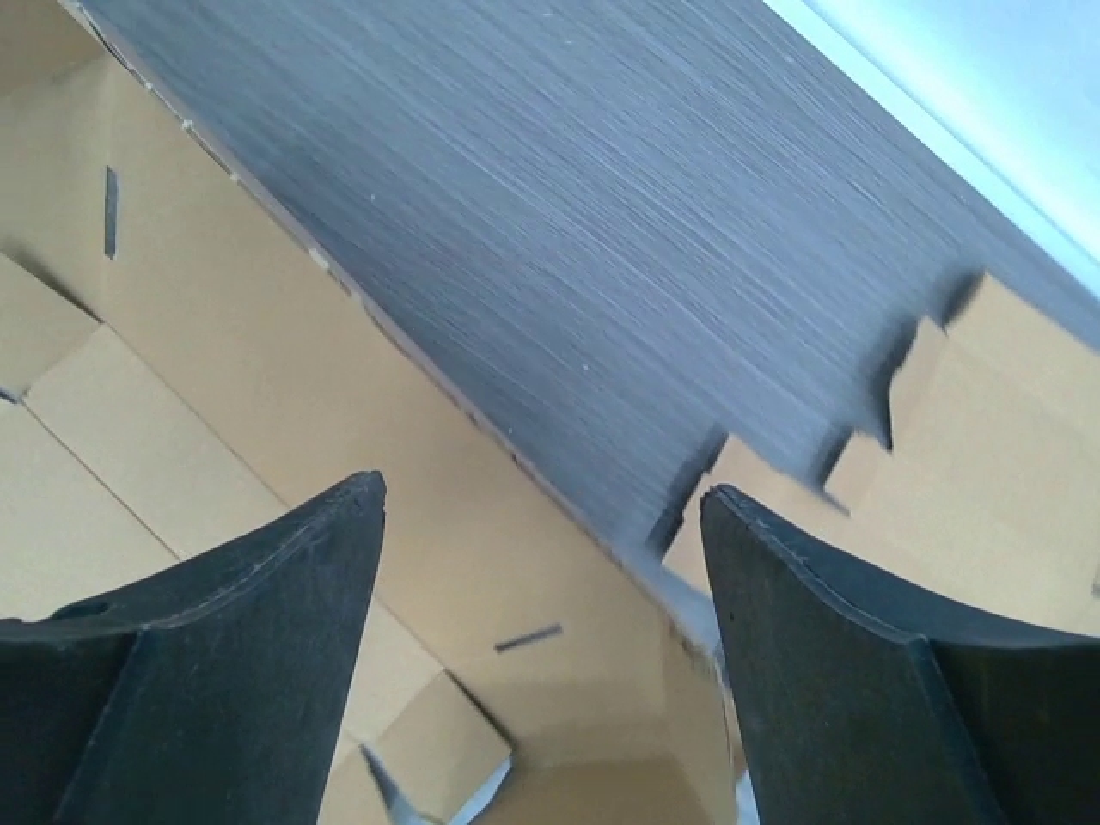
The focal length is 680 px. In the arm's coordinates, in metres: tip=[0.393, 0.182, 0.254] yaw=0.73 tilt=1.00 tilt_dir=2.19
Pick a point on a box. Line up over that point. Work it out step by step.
Box: at (200, 368)
Where the gripper would land: (472, 491)
Error right in the image ≈ -0.138 m
Error up in the image ≈ 0.059 m
Image right, in the arm's axes = (cos(yaw), sin(yaw)) = (cos(0.73), sin(0.73)) = (0.745, 0.667)
Image up, in the arm's axes = (-sin(yaw), cos(yaw)) = (-0.667, 0.745)
Move = error right · image right + error up · image up = -0.138 · (0.745, 0.667) + 0.059 · (-0.667, 0.745) = (-0.142, -0.048) m
Target = tip + move = (0.393, 0.182) + (-0.142, -0.048) = (0.251, 0.134) m
Distance to move = √((-0.142)² + (-0.048)²) = 0.150 m
Already lined up (within 0.02 m)? 0.150 ≥ 0.02, so no
